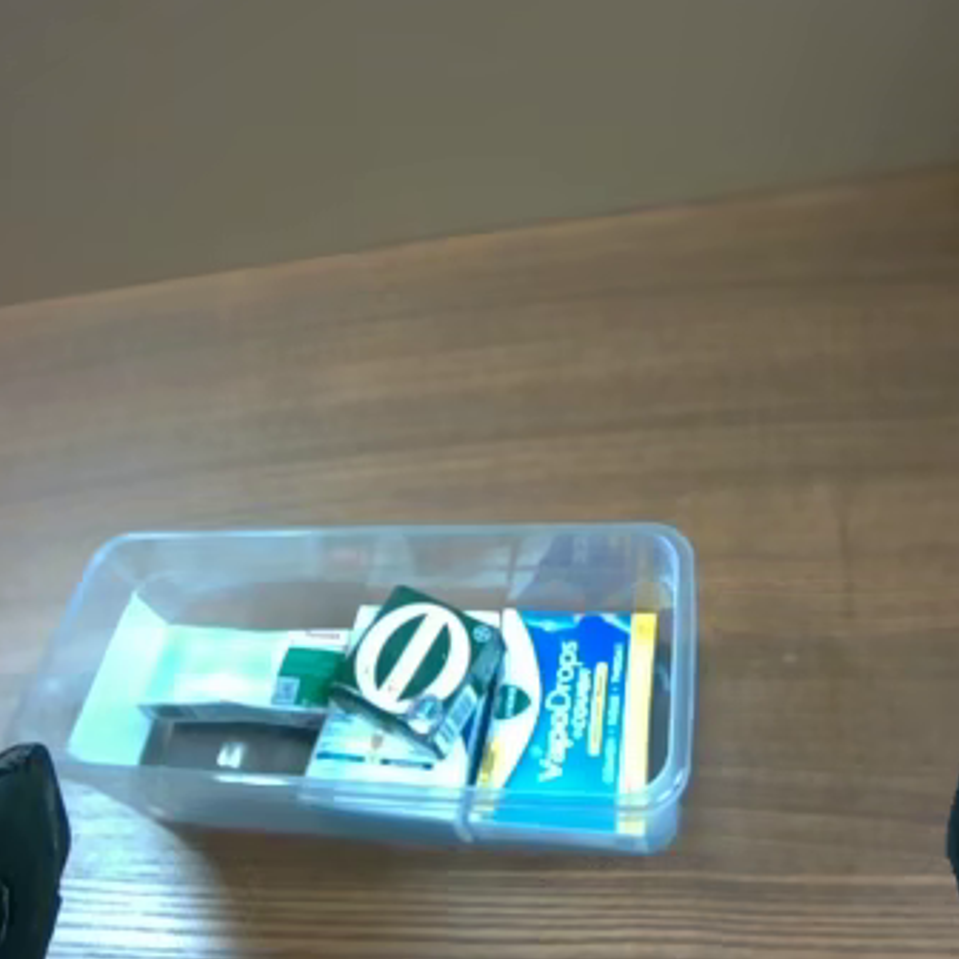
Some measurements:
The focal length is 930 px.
From the hand's current position, the green Zam-Buk box at pixel (415,675) is to the left.
In the pointing direction, the distance still to close between the jaws and the green Zam-Buk box at pixel (415,675) is 0.28 meters.
